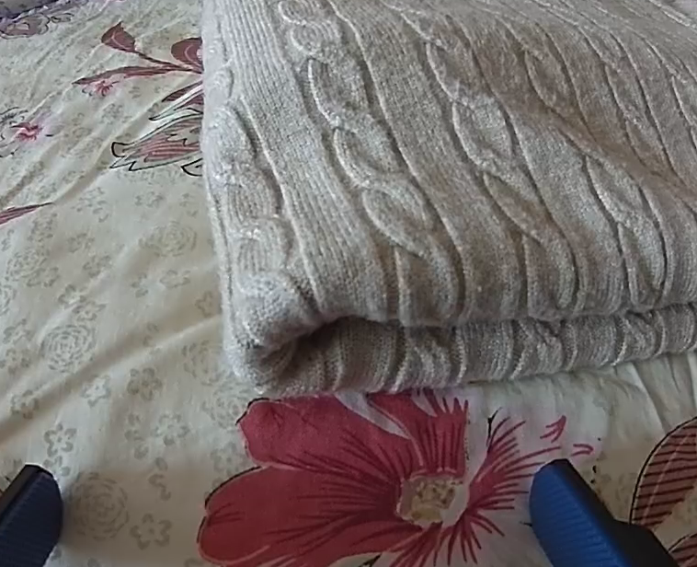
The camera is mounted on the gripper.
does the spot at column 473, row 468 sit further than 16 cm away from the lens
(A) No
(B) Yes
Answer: A
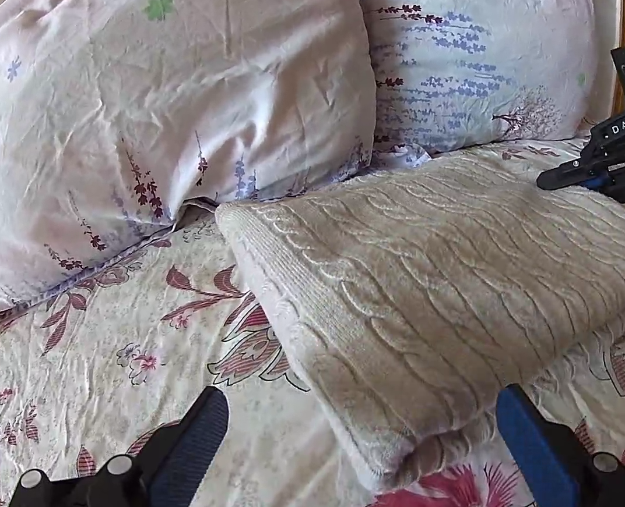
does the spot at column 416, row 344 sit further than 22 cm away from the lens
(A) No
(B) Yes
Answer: A
